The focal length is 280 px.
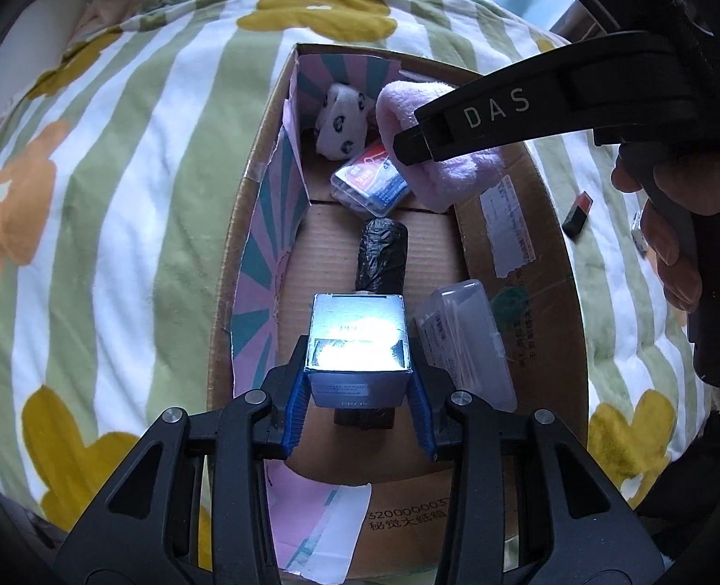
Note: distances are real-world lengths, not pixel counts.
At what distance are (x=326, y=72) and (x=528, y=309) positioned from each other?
9.33 inches

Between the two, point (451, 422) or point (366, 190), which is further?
point (366, 190)

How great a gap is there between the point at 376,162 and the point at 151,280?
9.32 inches

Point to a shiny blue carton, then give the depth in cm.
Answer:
[360, 345], 10.2 cm

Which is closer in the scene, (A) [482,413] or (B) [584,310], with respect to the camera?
(A) [482,413]

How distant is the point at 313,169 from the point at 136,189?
0.748ft

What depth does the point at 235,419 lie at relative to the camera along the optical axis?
7.0 cm

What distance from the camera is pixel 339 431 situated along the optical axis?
0.646ft

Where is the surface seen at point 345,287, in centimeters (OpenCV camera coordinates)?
(-1.1, -0.4, 21.6)

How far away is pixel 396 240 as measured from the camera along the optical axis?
194 millimetres

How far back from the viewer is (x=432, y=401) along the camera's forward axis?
8.1cm

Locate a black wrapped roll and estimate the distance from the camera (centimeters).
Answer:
[382, 256], 19.1 centimeters

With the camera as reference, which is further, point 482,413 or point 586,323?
point 586,323

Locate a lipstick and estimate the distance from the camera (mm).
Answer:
(579, 214), 265 mm

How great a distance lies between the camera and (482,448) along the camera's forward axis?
60 millimetres

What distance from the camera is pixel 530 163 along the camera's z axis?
5.88 inches

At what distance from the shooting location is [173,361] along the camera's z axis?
21.5 centimetres

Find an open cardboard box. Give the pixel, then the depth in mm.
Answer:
[535,249], 157 mm

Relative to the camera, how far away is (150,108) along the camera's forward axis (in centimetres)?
26.2

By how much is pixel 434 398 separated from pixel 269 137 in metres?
0.147

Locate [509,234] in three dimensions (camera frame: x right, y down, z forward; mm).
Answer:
(104, -40, 176)

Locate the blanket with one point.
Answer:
(128, 197)

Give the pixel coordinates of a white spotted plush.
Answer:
(340, 118)
